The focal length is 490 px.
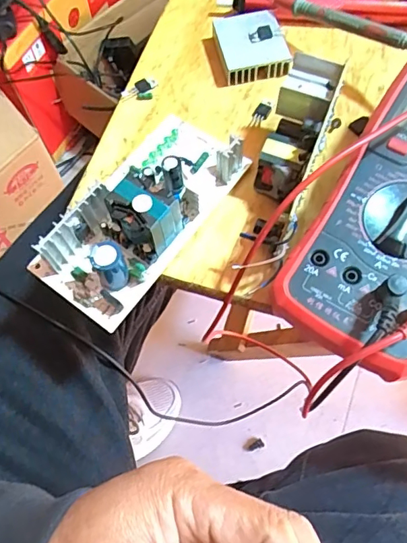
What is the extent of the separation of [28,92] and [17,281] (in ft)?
1.93

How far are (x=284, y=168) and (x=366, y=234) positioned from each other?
0.07 m

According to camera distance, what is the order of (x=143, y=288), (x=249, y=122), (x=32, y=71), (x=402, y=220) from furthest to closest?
(x=32, y=71)
(x=249, y=122)
(x=143, y=288)
(x=402, y=220)

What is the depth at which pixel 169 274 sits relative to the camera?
0.30 meters

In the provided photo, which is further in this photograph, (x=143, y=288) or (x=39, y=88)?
(x=39, y=88)

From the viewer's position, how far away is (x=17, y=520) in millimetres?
201

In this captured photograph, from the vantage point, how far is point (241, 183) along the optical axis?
1.076ft

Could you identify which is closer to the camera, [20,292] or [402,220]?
[402,220]

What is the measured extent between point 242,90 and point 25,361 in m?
0.26

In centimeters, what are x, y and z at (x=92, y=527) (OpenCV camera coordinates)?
(-4.2, 9.7, 18.5)

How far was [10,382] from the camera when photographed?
36.1 centimetres

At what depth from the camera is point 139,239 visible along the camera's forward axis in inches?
11.56

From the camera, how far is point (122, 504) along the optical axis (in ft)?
0.62

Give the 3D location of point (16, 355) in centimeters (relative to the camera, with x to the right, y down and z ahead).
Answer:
(-14.3, 6.4, 36.9)

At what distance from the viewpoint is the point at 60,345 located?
0.37 m

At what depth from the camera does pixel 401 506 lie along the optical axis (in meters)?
0.38

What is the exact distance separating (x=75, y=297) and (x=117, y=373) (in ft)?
0.39

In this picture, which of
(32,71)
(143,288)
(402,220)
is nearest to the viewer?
(402,220)

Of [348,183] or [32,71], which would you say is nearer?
[348,183]

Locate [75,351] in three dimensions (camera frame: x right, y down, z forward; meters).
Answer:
(-0.099, 0.062, 0.372)

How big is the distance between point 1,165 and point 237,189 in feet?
1.49

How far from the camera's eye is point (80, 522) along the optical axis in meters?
0.19

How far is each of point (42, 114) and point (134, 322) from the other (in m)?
0.67
